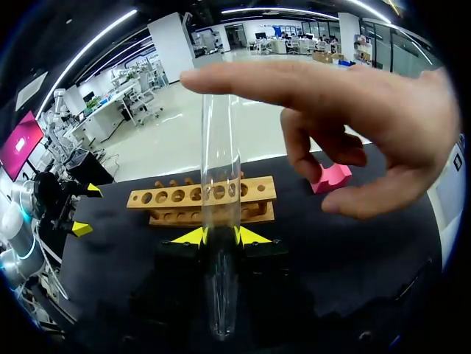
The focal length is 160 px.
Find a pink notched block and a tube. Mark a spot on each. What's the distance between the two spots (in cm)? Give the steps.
Pink notched block: pixel (335, 176), depth ≈ 24.4 cm
Tube: pixel (219, 215), depth ≈ 9.9 cm
Offset across the image ≈ 21.5 cm
Depth offset = 24.4 − 9.9 = 14.5 cm
Straight-line distance = √(offset across the image² + depth offset²) = √(21.5² + 14.5²) = 25.9 cm
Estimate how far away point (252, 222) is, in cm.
24.3
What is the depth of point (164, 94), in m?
3.676
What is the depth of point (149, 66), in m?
3.695
